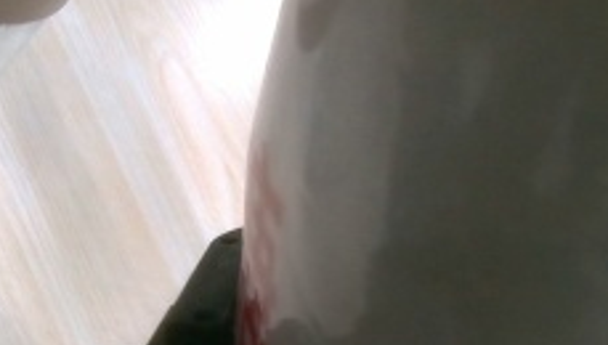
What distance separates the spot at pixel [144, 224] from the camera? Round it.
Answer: I'd estimate 0.23 m.
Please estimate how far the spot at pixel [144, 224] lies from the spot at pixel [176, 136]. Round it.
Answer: ~0.06 m
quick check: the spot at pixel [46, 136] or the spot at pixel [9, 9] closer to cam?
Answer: the spot at pixel [9, 9]
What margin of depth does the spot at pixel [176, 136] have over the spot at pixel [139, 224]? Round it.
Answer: 0.05 m, approximately.
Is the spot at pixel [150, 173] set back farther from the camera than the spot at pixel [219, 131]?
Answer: no
